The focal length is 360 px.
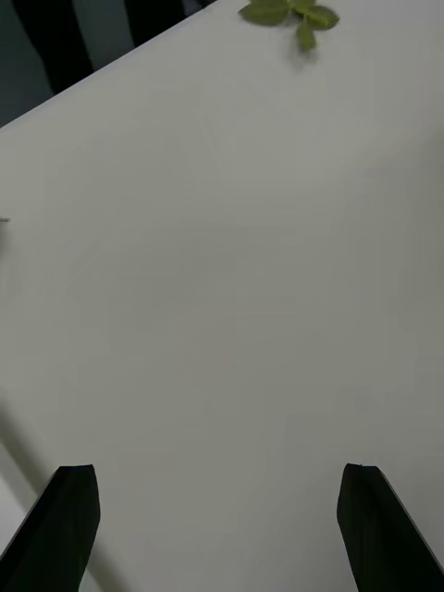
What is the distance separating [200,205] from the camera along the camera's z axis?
0.381 meters

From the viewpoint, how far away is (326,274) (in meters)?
0.366

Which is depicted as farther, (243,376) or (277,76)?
(277,76)

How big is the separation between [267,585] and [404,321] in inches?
10.40

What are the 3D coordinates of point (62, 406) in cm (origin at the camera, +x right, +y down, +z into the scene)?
(-14.1, 9.9, 32.3)

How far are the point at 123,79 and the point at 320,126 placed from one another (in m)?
0.236

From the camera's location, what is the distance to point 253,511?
30.8cm

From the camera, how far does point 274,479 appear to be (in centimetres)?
31.5

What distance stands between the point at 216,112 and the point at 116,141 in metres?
0.119

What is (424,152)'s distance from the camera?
41.1 cm

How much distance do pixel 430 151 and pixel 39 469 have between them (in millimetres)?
517

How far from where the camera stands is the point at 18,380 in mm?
327

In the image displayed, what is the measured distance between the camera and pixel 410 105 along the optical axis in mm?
427

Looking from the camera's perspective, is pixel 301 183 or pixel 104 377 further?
pixel 301 183

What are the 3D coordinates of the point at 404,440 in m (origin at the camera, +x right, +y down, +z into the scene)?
(0.168, 0.132, 0.327)

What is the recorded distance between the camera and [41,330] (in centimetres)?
34.0

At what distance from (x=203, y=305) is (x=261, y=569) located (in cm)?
23.0

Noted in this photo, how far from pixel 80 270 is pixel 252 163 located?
21.4 centimetres

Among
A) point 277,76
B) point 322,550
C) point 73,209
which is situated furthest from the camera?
point 277,76

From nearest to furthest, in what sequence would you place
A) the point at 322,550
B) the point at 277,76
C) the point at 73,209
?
1. the point at 322,550
2. the point at 73,209
3. the point at 277,76

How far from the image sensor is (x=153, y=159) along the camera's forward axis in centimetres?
39.3

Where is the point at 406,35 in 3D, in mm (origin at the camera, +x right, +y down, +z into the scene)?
(237, -333, 457)

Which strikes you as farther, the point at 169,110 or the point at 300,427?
the point at 169,110
